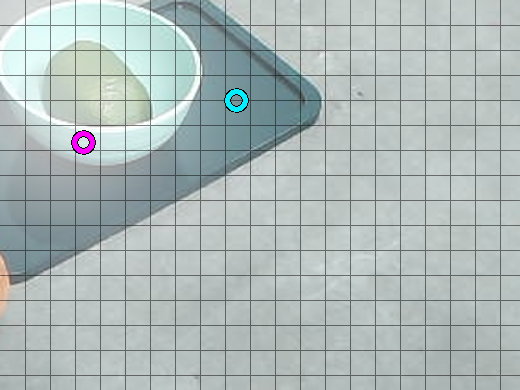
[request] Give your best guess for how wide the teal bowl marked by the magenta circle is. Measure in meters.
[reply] 0.119
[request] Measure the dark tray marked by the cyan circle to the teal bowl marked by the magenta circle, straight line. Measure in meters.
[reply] 0.137
